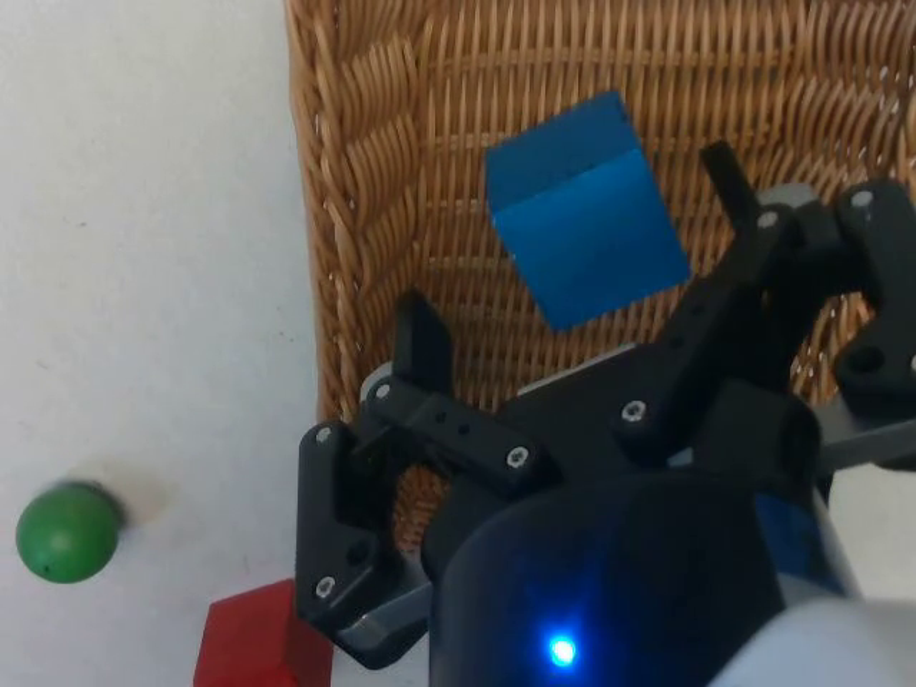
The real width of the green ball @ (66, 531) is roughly 0.043 meters.
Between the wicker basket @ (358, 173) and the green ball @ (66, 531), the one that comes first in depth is the wicker basket.
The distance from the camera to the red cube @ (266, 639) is 0.429 meters.
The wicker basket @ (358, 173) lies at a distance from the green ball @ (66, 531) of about 0.223 meters.
